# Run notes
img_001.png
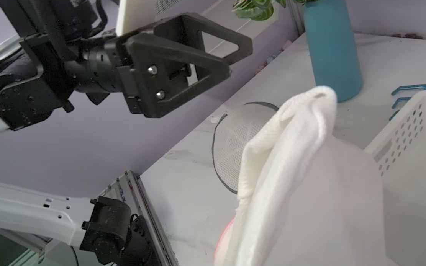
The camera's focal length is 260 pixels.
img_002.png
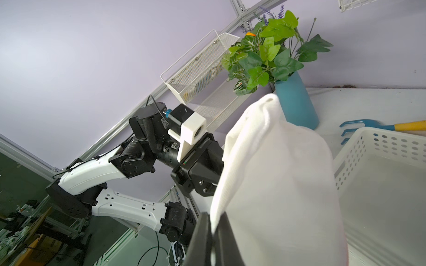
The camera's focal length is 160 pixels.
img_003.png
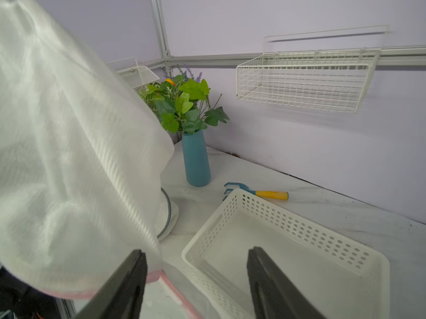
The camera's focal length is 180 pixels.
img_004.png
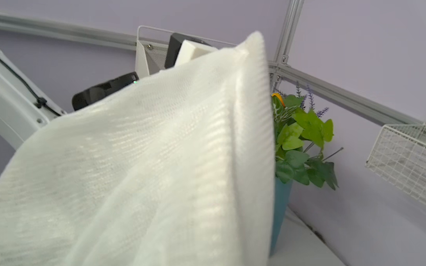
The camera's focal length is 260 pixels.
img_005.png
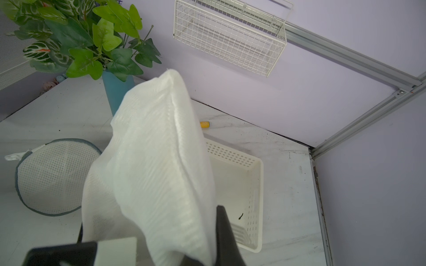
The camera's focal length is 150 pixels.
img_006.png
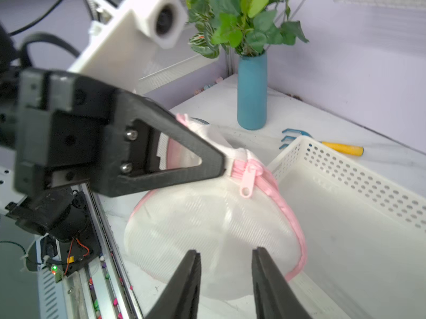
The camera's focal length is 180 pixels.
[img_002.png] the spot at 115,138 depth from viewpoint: 65 cm
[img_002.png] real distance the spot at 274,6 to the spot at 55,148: 97 cm
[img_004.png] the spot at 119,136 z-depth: 14 cm
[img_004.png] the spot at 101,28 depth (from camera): 65 cm
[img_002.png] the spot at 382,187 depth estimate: 35 cm
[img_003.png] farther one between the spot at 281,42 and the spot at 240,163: the spot at 240,163
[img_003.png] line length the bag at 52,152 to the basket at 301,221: 51 cm
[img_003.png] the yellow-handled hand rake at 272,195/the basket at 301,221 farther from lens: the yellow-handled hand rake
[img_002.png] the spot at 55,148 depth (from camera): 58 cm
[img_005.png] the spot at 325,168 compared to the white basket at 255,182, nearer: the white basket at 255,182
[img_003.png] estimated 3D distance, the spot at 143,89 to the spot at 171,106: 11 cm
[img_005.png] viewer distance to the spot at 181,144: 8 cm
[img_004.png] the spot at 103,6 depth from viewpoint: 64 cm
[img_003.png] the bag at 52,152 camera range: 11 cm
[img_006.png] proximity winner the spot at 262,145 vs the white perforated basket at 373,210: the white perforated basket at 373,210
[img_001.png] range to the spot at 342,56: 49 cm
